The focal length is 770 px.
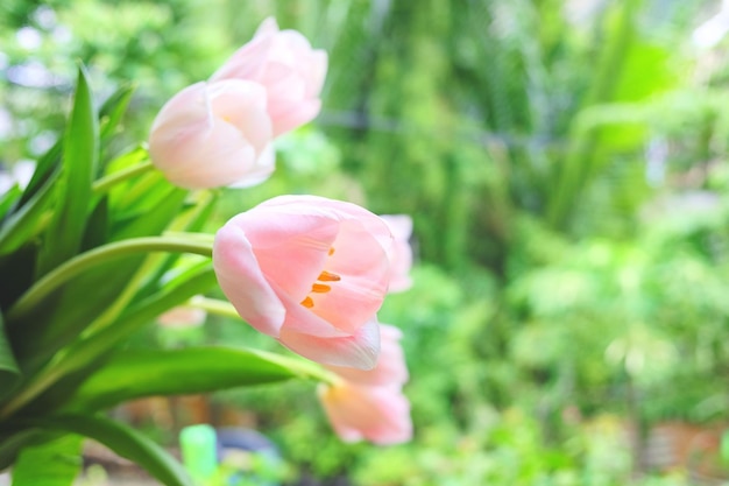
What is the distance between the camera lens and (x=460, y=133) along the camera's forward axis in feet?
9.00

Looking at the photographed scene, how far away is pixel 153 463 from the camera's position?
0.30 m

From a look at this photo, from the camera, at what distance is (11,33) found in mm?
1291

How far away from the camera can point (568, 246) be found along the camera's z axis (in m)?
2.88

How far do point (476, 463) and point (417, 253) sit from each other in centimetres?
217

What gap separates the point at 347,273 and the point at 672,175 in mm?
2896

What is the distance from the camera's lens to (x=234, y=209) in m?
1.83

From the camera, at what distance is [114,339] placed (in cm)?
32

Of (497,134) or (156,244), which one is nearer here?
(156,244)

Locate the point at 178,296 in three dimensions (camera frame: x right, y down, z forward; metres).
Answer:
(-0.07, 0.02, 0.31)

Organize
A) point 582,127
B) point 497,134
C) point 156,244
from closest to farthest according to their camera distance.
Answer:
point 156,244 < point 582,127 < point 497,134

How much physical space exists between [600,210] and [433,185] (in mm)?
656

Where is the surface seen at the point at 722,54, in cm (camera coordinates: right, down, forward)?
(106, -56, 228)

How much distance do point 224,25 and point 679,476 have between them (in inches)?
95.8

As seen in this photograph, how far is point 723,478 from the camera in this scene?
1542 millimetres

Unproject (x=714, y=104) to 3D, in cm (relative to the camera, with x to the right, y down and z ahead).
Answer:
(72, -28, 157)

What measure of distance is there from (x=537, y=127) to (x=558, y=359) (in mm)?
1281

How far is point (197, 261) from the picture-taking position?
0.36m

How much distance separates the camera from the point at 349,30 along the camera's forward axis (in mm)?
2900

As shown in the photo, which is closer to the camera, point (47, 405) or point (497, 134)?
point (47, 405)

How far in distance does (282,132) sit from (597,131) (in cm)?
254

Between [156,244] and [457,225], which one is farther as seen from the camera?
[457,225]

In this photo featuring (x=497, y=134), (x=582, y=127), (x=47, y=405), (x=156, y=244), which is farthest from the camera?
(x=497, y=134)
